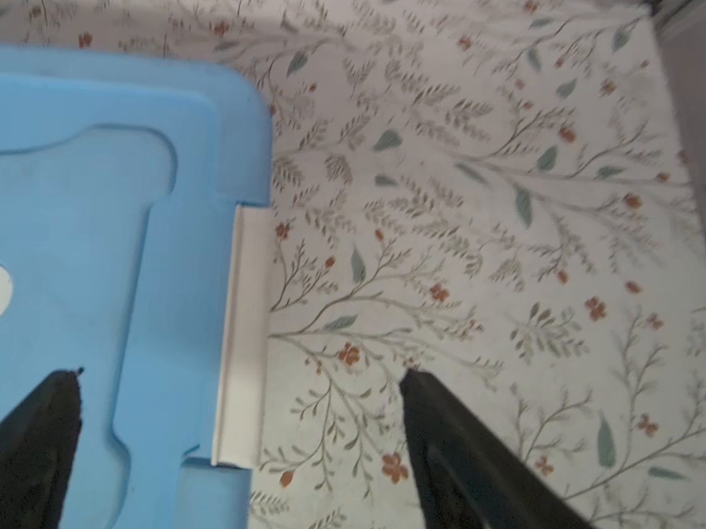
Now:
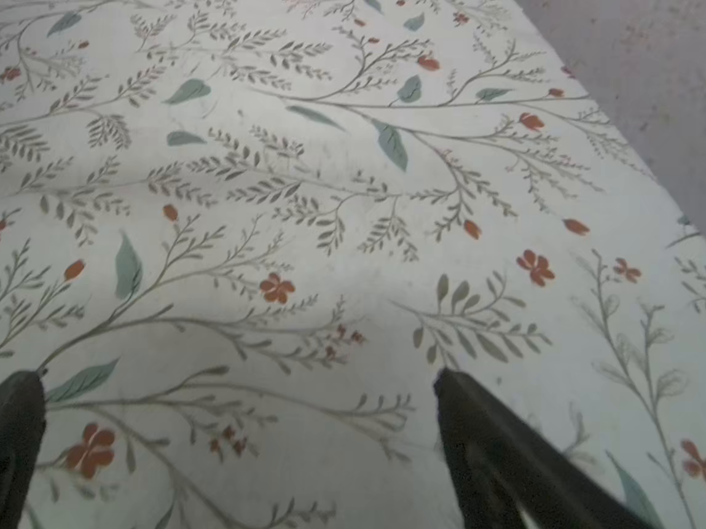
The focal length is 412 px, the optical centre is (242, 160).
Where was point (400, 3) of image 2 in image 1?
[558, 64]
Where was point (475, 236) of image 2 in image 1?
[563, 282]
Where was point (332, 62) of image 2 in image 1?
[492, 125]
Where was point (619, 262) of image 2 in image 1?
[652, 315]
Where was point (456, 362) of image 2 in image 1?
[531, 351]
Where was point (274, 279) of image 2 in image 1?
[438, 287]
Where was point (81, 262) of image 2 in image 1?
[332, 258]
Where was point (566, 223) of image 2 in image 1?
[627, 283]
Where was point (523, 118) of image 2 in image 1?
[627, 197]
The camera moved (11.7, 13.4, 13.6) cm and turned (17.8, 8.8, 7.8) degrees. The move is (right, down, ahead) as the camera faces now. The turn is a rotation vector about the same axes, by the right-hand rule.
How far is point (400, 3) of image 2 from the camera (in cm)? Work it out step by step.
In image 1: (558, 64)
Lens distortion: small, but non-square pixels can throw off triangulation
Estimated depth ≈ 34.7 cm
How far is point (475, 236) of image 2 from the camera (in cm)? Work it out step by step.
In image 1: (563, 282)
Lens distortion: small, but non-square pixels can throw off triangulation
Estimated depth ≈ 20.9 cm
